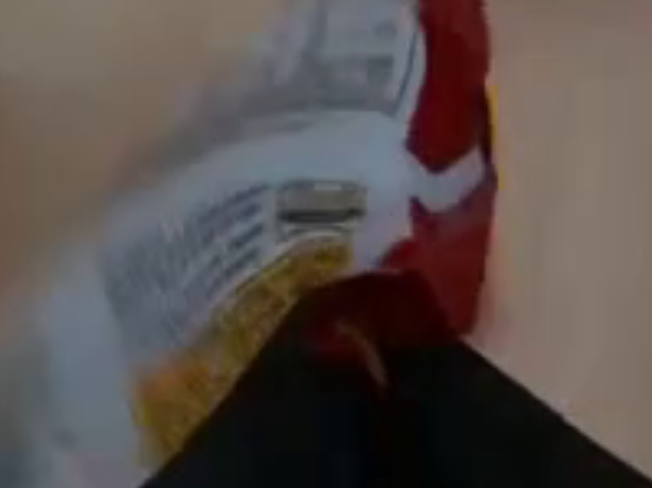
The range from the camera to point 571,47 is 28 cm.
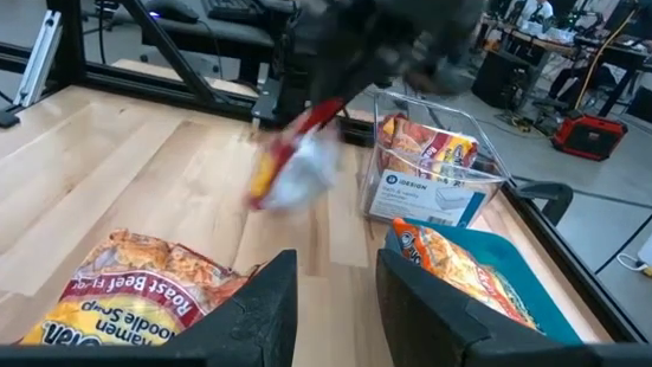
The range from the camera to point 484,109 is 414 cm.
